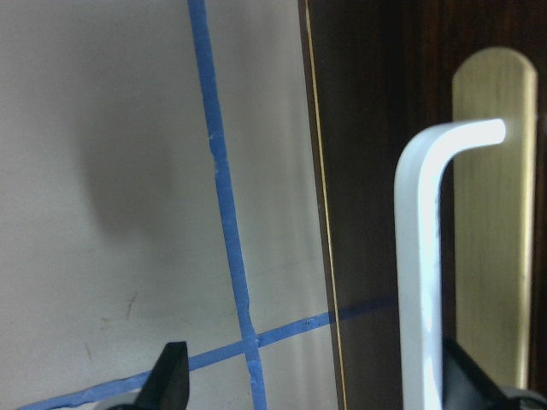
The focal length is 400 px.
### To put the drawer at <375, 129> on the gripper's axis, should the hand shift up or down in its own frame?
up

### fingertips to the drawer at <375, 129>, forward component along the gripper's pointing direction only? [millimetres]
50 millimetres

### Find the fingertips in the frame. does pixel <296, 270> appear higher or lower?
higher

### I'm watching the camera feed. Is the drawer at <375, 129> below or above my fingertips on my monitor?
above

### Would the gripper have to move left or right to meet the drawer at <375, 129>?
right

